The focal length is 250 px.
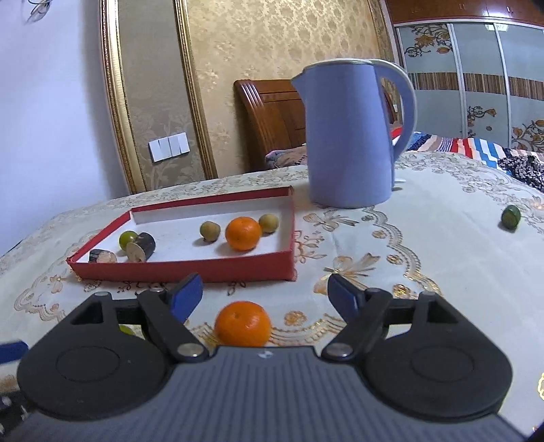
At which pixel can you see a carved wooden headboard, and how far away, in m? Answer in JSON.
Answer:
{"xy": [272, 116], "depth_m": 1.288}

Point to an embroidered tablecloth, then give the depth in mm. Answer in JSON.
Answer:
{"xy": [425, 272], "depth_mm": 215}

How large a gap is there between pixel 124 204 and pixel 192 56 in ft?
2.576

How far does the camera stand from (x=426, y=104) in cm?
272.1

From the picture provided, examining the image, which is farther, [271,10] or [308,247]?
[271,10]

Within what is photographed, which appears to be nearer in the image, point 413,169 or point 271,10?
point 413,169

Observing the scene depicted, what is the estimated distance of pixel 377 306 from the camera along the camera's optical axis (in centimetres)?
7.7

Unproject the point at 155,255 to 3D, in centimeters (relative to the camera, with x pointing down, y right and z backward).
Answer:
(5.8, -15.9, -34.5)

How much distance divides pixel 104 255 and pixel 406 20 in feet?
13.097

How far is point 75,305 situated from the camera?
249 mm

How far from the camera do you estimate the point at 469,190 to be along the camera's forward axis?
0.362 meters

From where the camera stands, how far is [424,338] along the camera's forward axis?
0.053 m

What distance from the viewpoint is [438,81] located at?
2.442m

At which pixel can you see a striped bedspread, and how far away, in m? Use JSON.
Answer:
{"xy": [469, 146], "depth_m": 1.439}

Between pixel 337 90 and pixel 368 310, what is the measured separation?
34.8cm

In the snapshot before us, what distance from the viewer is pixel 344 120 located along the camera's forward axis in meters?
0.349

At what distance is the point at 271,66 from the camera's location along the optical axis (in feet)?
4.435

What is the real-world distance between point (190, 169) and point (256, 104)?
48.4 cm

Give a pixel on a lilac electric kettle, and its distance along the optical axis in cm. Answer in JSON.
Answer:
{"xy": [346, 136], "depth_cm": 35.6}

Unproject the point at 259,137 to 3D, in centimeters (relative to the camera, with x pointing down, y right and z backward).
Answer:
(-39.3, -2.8, -124.0)

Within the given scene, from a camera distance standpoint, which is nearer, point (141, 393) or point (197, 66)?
point (141, 393)
